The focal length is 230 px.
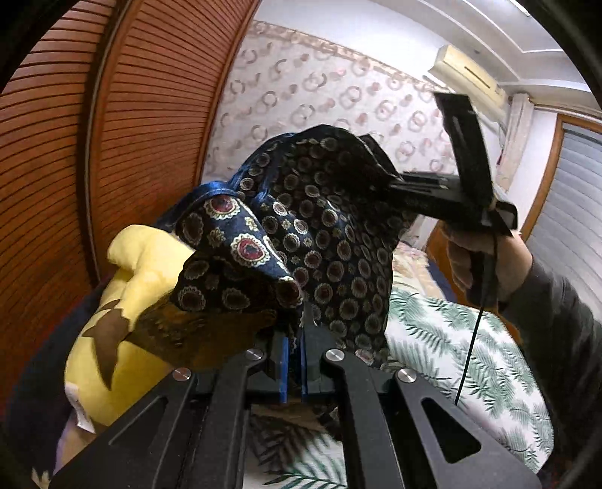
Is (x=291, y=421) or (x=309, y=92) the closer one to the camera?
(x=291, y=421)

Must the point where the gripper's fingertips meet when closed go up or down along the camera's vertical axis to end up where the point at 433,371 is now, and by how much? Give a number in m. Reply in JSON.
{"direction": "down", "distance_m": 0.128}

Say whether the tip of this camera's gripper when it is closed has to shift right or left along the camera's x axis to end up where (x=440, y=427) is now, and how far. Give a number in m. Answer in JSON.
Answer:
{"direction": "right", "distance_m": 0.043}

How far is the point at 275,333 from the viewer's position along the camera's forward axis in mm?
92

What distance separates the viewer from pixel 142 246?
332mm

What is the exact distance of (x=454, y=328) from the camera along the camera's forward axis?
1.152ft

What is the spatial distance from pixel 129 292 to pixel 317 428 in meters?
0.284

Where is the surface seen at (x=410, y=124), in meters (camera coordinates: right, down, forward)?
(1.002, -1.120, 1.630)

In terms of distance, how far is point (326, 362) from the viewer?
2.89 inches

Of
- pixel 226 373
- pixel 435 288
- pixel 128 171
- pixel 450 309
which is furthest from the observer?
pixel 435 288

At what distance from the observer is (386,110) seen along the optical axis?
1605mm

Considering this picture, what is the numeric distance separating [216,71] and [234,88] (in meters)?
1.048

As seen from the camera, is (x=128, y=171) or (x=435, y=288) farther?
(x=435, y=288)

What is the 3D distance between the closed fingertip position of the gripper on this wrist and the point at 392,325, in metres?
0.239

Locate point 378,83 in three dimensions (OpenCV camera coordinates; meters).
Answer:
(0.700, -1.423, 1.488)

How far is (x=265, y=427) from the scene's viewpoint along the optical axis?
0.151 metres

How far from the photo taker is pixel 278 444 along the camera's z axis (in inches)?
5.52

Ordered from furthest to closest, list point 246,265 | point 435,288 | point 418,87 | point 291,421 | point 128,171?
point 418,87
point 435,288
point 128,171
point 291,421
point 246,265

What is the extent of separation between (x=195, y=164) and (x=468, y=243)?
3.698 ft

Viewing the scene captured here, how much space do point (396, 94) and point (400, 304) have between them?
77.43 inches

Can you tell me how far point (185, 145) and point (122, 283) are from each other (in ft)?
2.508

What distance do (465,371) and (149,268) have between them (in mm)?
507

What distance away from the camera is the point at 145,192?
2.212ft

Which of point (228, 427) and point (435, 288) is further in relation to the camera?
point (435, 288)

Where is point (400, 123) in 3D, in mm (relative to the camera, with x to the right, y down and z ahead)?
(904, -1115, 1643)

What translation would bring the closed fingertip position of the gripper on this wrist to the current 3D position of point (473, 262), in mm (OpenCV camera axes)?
(167, -26, 40)

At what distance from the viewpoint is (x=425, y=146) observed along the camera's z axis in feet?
5.586
